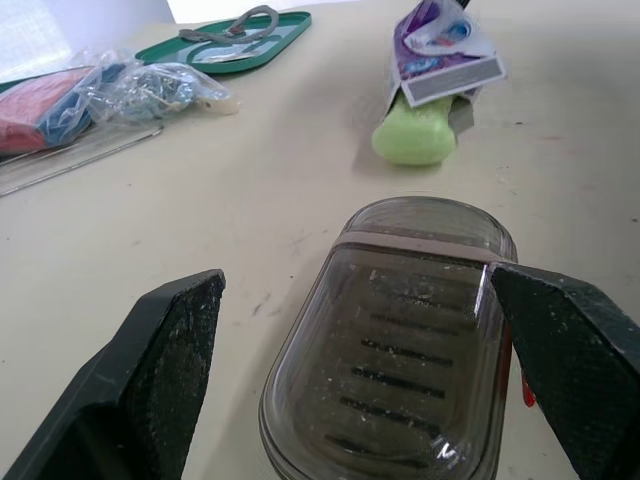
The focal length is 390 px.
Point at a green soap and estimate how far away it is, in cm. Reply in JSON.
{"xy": [414, 135], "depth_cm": 22.0}
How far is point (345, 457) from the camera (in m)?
0.092
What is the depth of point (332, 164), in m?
0.259
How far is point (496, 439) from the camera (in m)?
0.094
